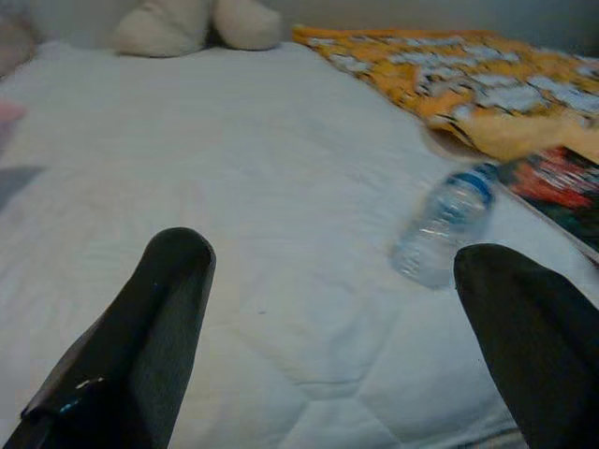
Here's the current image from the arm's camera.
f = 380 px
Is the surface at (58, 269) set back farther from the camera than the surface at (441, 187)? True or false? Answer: false
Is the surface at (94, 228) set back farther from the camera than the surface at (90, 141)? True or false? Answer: false
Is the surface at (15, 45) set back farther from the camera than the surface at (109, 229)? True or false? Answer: true
